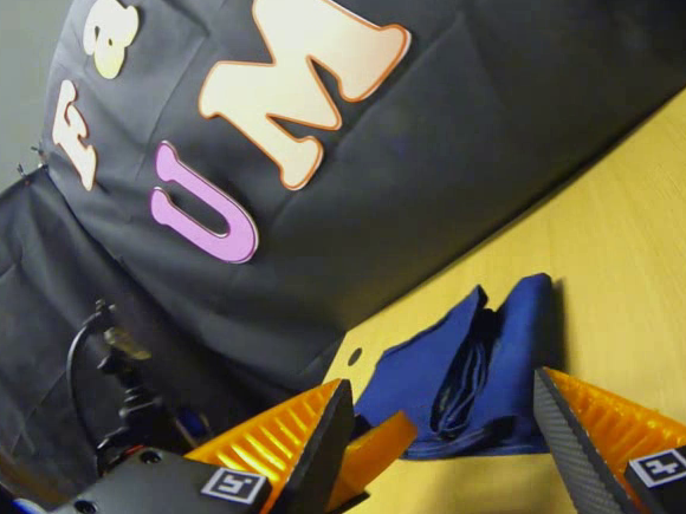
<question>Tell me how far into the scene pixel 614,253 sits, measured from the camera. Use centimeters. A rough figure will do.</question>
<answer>Approximately 32 cm.</answer>
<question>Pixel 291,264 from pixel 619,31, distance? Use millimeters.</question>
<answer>Straight line: 755 mm.</answer>
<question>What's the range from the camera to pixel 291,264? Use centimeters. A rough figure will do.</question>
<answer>Close to 81 cm.</answer>
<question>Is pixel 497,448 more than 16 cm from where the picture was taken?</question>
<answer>yes</answer>
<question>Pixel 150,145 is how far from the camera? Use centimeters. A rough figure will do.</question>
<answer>Close to 75 cm.</answer>
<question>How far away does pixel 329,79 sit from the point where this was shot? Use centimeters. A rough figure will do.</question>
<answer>Somewhere near 52 cm.</answer>
